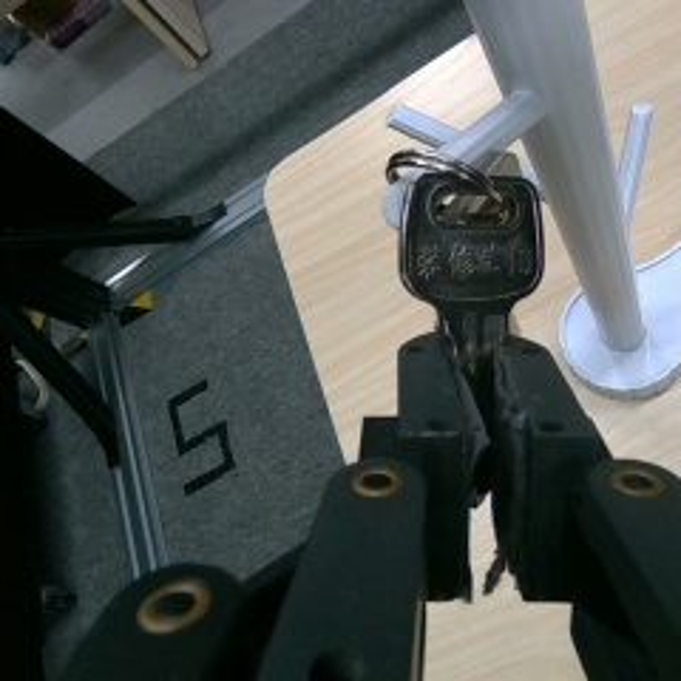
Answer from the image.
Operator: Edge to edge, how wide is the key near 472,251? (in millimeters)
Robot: Something like 26 millimeters.
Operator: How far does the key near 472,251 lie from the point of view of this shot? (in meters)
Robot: Its depth is about 0.114 meters.
